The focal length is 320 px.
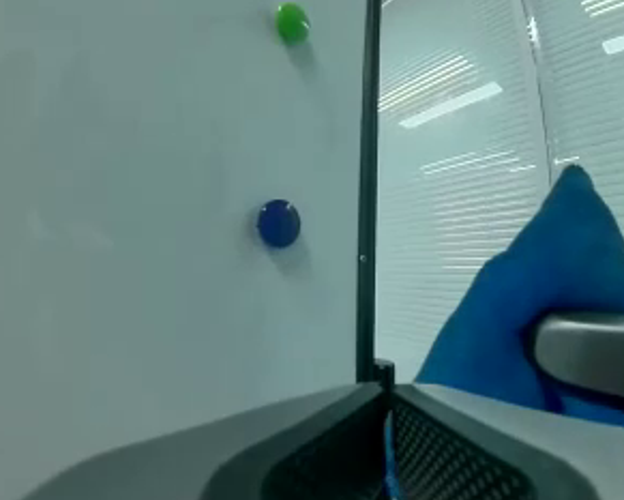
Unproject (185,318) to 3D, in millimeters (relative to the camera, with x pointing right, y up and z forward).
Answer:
(-66, -36, 169)

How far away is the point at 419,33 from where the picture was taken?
974mm

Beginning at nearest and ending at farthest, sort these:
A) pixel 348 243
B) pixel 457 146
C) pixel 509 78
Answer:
pixel 348 243 < pixel 509 78 < pixel 457 146

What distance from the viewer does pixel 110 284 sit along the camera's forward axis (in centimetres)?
14.7

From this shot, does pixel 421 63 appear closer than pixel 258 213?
No

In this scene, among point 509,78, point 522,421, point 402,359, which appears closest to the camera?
point 522,421

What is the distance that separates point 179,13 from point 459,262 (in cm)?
85.0

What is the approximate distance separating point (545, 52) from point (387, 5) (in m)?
0.837

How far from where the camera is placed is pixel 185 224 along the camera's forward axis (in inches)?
6.69

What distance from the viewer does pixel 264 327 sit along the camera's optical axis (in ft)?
0.655

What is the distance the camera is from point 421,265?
0.958m

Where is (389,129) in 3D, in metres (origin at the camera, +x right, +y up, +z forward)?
(0.272, 0.441, 1.106)

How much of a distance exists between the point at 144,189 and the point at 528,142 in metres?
0.809

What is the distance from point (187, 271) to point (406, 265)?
3.023 feet

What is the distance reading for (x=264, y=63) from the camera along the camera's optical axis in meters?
0.197

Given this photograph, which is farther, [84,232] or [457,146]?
[457,146]

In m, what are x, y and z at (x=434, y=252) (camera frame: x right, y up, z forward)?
(0.361, -0.010, 0.915)

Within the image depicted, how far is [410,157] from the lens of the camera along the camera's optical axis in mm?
1007

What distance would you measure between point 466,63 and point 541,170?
43.4 cm

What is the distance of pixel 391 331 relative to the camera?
1071mm

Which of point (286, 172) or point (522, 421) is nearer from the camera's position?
point (522, 421)

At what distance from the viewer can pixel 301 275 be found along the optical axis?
21.7 centimetres

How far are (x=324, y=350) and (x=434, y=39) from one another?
111.5 centimetres
